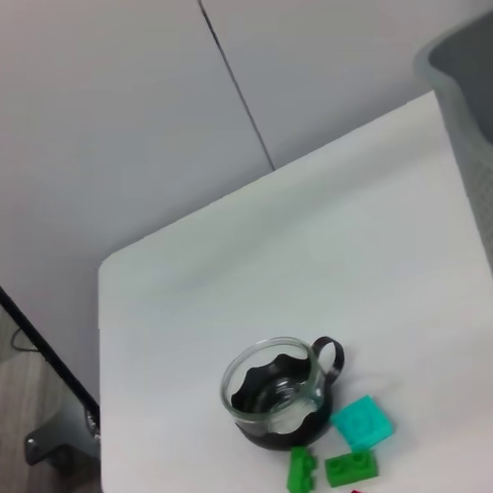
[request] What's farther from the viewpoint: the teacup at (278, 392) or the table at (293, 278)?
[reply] the table
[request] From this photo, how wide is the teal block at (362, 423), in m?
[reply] 0.032 m
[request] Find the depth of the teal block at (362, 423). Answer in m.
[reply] 0.420 m
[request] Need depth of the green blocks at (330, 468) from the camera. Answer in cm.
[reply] 40.0 cm
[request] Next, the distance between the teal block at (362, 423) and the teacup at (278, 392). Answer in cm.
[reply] 6.9 cm
